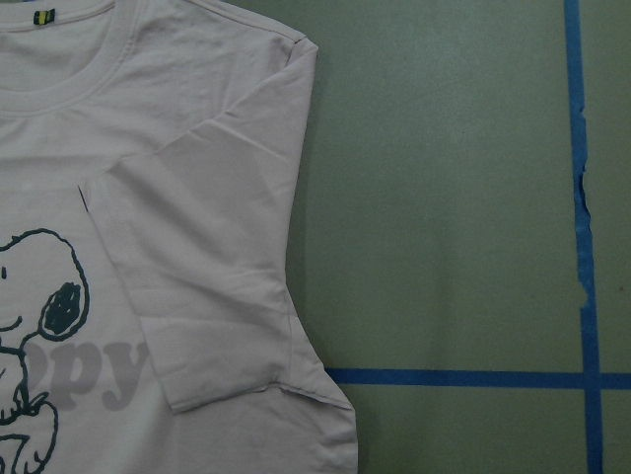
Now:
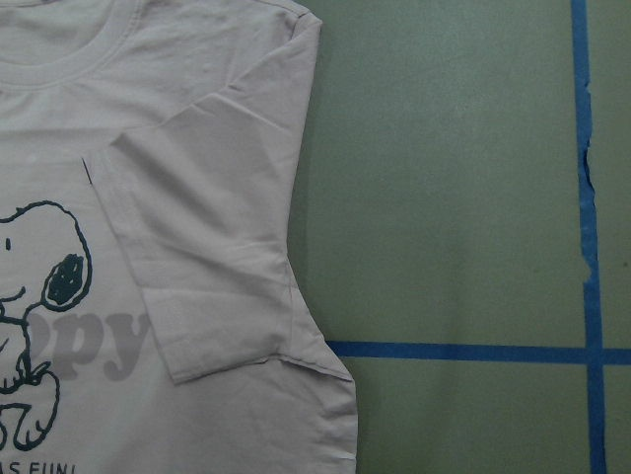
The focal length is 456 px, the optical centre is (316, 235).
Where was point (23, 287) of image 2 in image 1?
[19, 317]
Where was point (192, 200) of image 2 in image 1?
[190, 228]
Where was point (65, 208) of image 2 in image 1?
[61, 237]
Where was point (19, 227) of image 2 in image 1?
[15, 256]
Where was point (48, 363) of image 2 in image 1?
[46, 394]
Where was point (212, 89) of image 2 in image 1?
[208, 115]
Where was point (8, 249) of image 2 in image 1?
[4, 278]
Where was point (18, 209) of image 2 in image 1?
[13, 238]
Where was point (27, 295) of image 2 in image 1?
[23, 325]
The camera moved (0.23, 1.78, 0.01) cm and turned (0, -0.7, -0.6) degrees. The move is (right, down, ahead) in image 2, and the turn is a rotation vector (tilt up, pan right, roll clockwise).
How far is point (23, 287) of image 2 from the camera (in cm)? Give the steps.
Match in image 1: (19, 317)
Lens distortion: small
With the camera's turn undone = (19, 317) rotated by (0, 0.7, 0.6) degrees = (26, 313)
Shift in y = 313 - 287 = 26 px
Pixels from centre = 313 - 235 = 78 px
Depth = (focal length · move down - pixels from centre · move ahead) / shift = (456 · 1.78 - 78 · 0.01) / 26 = (811.68 - 0.78) / 26 = 810.9 / 26 = 31.2 cm
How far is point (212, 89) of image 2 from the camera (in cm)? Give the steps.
Match in image 1: (208, 115)
Lens distortion: small
With the camera's turn undone = (208, 115) rotated by (0, 0.7, 0.6) degrees = (215, 114)
Shift in y = 114 - 89 = 25 px
Pixels from centre = 114 - 235 = -121 px
Depth = (focal length · move down - pixels from centre · move ahead) / shift = (456 · 1.78 - (-121) · 0.01) / 25 = (811.68 - (-1.21)) / 25 = 812.89 / 25 = 32.5 cm
